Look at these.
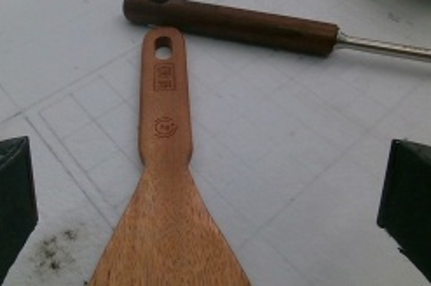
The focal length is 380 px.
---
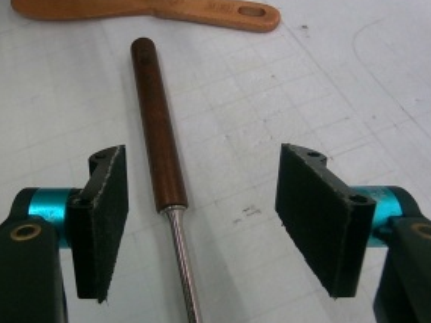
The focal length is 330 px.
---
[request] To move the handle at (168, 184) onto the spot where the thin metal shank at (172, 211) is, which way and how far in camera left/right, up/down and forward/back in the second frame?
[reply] 0.2 cm right / 1.4 cm down / 0.1 cm back.
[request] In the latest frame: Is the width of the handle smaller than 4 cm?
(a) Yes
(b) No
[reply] (a) Yes
